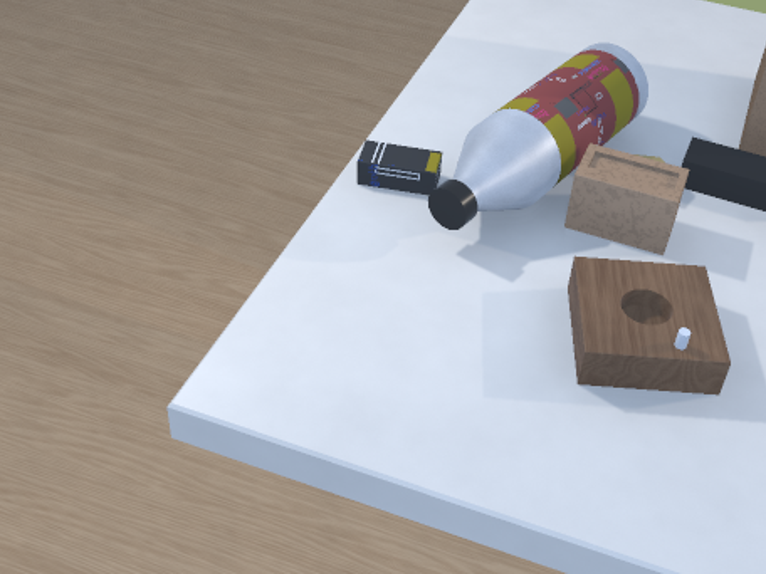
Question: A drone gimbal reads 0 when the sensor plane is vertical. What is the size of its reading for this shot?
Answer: Approx. 42°.

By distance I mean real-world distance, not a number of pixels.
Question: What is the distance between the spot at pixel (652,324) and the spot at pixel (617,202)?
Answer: Approx. 97mm.

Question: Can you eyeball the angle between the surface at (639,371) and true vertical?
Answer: Approx. 0°.

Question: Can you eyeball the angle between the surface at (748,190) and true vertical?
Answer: Approx. 0°.

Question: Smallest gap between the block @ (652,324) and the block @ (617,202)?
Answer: Approx. 39mm.

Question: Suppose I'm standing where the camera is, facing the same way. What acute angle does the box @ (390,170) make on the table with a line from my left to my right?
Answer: Approx. 12°.

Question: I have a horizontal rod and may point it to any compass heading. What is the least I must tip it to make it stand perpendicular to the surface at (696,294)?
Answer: Approx. 90°.

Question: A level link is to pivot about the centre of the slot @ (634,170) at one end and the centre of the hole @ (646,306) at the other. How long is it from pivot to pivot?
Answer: Approx. 114mm.

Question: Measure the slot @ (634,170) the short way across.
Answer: Approx. 20mm.

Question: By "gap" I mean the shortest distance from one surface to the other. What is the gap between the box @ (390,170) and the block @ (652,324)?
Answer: Approx. 122mm.

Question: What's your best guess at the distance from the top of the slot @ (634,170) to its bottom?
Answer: Approx. 4mm.

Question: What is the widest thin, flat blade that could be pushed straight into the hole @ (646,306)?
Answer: Approx. 31mm.

